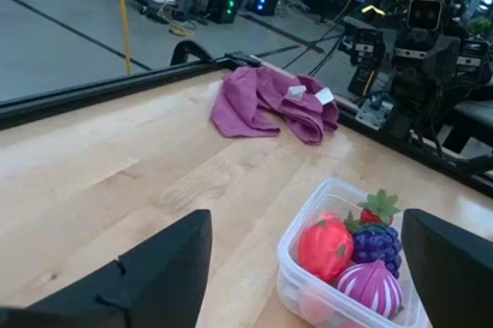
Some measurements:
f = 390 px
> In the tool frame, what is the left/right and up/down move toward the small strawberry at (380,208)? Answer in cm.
Right by 9.2 cm and down by 11.7 cm
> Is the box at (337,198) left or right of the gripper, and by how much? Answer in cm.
Right by 5.5 cm
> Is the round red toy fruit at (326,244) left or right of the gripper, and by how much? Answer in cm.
Right by 3.3 cm
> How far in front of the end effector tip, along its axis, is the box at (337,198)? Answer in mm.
281 mm
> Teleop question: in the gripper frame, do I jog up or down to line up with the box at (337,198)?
Down
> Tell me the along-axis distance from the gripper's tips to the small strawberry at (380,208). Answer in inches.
9.7 in
